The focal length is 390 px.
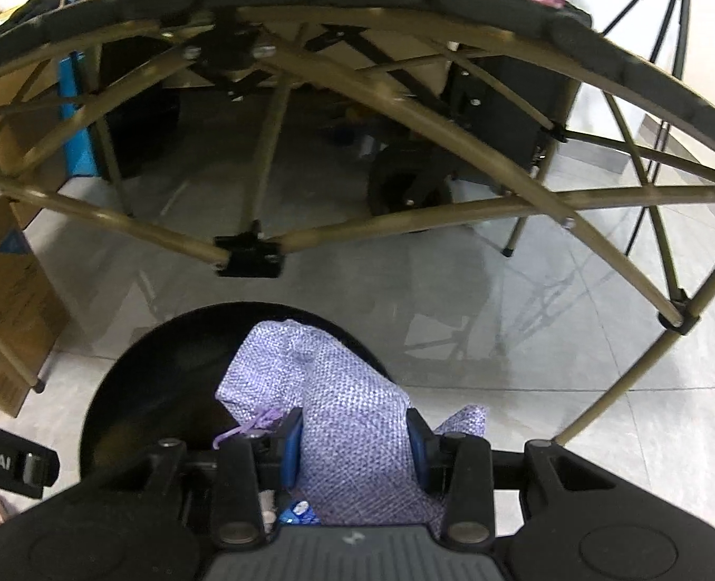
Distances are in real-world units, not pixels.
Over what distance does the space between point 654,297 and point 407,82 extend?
539 mm

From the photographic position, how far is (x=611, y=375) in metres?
0.610

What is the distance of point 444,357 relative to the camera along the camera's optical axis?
603mm

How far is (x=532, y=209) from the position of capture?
0.751 ft

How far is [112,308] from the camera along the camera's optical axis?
0.597m

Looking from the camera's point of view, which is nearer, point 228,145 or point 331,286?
point 331,286

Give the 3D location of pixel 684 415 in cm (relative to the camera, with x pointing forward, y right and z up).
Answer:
(55.6, 66.6, -23.4)

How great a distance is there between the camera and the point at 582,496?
0.057 metres

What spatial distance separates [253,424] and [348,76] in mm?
160

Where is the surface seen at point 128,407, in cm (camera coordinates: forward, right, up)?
(24.8, -17.2, -8.4)

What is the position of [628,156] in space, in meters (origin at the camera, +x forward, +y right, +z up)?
(1.207, 1.057, 0.555)

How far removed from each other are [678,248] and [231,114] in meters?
1.538

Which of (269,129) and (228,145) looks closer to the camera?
(269,129)

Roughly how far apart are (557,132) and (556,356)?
1.277ft

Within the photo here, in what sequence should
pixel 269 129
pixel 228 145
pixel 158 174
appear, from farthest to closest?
pixel 228 145, pixel 158 174, pixel 269 129

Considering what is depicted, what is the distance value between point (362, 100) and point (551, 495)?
177 mm

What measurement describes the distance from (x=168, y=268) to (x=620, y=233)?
3.791 ft

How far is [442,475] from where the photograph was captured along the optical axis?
0.290ft

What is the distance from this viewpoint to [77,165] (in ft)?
2.799

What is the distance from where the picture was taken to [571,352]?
0.636 m

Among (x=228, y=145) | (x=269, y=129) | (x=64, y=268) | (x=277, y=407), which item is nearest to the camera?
(x=277, y=407)

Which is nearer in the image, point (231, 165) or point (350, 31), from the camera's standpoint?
point (350, 31)

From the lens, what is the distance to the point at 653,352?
32.7cm
